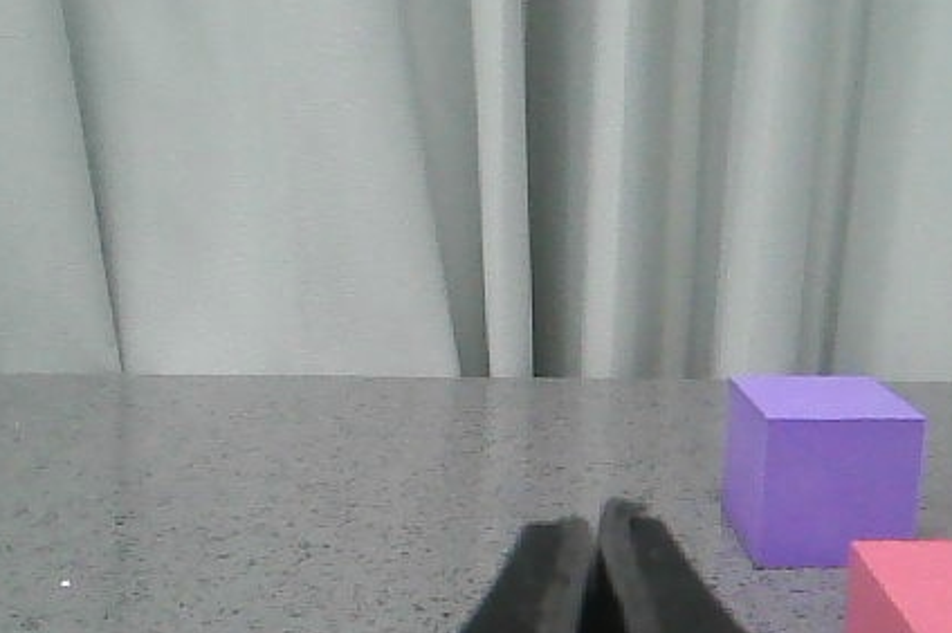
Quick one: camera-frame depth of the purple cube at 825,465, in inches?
16.2 in

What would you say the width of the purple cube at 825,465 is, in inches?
3.2 in

